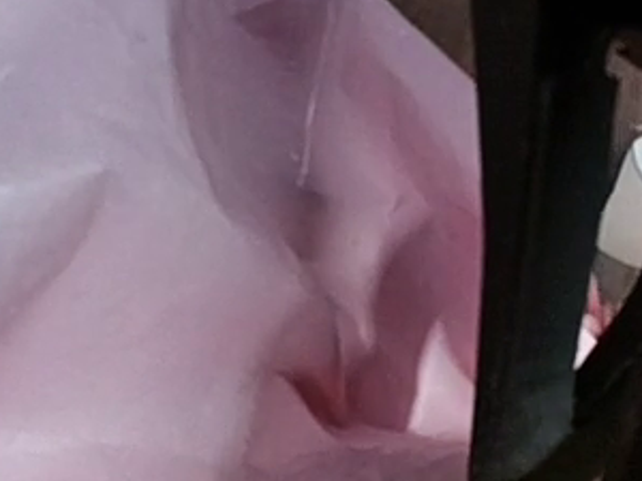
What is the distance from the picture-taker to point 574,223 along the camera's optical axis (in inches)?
2.90

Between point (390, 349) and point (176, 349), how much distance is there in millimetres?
41

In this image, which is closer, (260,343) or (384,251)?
(260,343)

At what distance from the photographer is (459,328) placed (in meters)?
0.125

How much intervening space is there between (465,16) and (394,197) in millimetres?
93

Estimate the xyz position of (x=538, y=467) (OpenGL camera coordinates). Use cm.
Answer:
(2.7, -2.9, -8.7)

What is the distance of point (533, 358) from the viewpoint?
7.8cm

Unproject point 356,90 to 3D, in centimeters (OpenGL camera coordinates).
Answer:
(0.7, 2.8, -13.3)

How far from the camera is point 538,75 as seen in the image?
6.8cm

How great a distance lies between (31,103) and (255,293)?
4.2 cm

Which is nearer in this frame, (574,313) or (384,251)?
(574,313)

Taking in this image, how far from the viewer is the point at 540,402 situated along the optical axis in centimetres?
8.1

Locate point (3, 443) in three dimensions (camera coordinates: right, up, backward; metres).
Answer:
(-0.036, -0.024, -0.075)

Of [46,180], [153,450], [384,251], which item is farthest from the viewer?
[384,251]

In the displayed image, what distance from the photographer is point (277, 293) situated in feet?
0.330

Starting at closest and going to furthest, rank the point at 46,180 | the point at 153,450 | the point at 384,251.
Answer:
the point at 46,180 < the point at 153,450 < the point at 384,251

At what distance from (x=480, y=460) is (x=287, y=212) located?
50 mm

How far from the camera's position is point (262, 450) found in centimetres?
10.1

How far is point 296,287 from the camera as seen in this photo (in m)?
0.104

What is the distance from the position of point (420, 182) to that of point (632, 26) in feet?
0.204

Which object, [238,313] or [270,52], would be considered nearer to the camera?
[238,313]

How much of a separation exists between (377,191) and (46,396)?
0.233 feet

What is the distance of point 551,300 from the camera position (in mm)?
76
